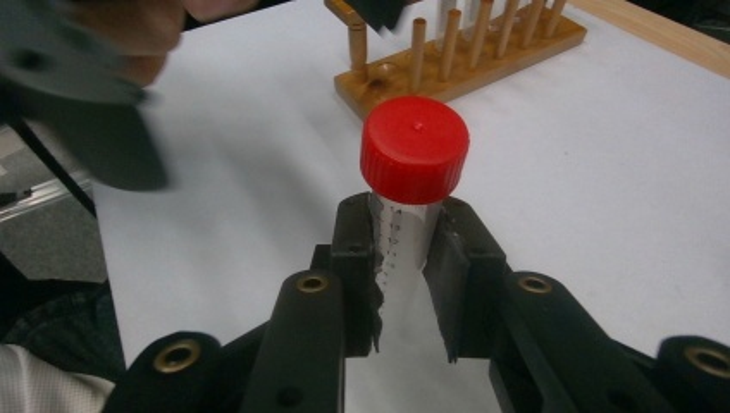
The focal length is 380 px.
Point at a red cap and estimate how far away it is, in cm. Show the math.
Pixel: (414, 129)
Endpoints: (409, 204), (419, 97)
Span in the image = √((419 - 409)² + (204 - 97)²) = 107 px
Real span ≈ 1.8 cm
Depth = focal length × real span / span in the image = 380 × 1.8 / 107 = 6.4 cm
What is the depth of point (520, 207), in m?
0.252
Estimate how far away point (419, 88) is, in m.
0.302
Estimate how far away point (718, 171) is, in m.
0.263
